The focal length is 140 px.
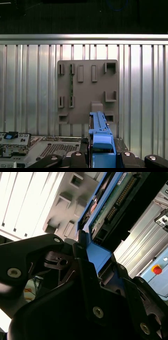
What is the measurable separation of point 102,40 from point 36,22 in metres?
1.084

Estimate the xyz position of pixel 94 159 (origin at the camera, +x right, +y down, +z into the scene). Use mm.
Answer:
(9, 64, 114)

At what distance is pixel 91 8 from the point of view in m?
1.293

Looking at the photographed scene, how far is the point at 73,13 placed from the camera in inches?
51.32

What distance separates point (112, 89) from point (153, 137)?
0.725 ft

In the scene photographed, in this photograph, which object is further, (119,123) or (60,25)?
(60,25)

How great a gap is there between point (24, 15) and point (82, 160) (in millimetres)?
1528

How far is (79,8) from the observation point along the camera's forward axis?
130.1cm

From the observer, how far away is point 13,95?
49.6 centimetres

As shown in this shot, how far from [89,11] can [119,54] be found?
1.005 m

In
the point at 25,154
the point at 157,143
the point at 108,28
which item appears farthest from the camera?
the point at 108,28

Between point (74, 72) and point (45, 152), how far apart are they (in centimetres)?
24.9

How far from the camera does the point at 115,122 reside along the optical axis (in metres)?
0.464

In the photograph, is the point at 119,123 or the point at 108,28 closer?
the point at 119,123

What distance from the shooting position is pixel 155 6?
49.57 inches

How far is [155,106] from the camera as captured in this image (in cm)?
46.2

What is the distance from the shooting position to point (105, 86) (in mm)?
464

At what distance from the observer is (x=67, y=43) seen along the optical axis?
48.5 cm

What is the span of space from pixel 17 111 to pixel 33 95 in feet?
0.262

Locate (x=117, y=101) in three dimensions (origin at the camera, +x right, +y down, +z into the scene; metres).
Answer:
(0.115, 0.061, 0.464)

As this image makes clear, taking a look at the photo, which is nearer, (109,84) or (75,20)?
(109,84)

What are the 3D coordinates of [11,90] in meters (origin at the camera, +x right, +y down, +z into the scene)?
(-0.256, 0.024, 0.497)

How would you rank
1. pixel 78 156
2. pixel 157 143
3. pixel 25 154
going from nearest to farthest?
pixel 78 156
pixel 25 154
pixel 157 143
